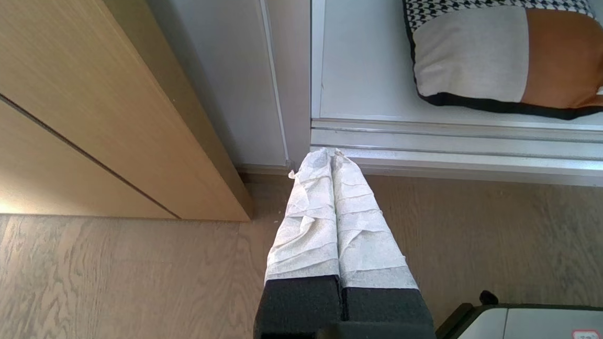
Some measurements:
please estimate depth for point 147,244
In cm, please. Approximately 72 cm
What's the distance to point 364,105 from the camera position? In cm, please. Approximately 76 cm
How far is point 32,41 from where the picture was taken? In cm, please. Approximately 25 cm
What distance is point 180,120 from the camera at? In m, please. Approximately 0.34 m
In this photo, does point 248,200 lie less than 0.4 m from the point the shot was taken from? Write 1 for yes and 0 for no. 0
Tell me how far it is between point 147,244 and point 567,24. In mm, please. Approximately 955 mm
